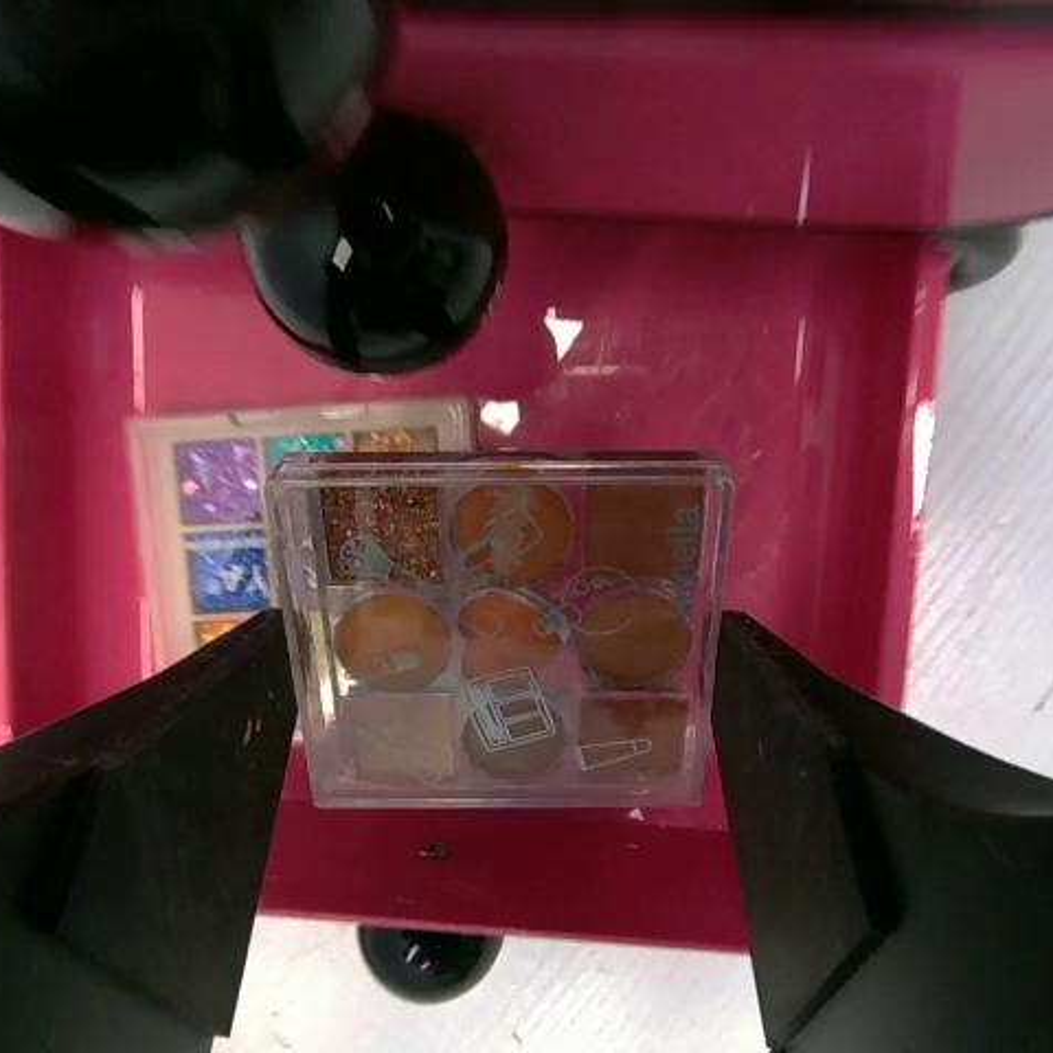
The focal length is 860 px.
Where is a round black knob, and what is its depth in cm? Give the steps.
Position in the image: (424, 966)
Endpoints: (367, 962), (487, 971)
Apparent size = √((487 - 367)² + (971 - 962)²) = 120 px
Real size ≈ 2.4 cm
Distance from the camera = focal length × real size / apparent size = 860 × 2.4 / 120 = 17.2 cm
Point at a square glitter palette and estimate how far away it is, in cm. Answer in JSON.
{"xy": [501, 619], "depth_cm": 15.1}
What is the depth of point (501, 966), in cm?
19.9
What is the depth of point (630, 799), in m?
0.169
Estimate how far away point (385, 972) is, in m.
0.166
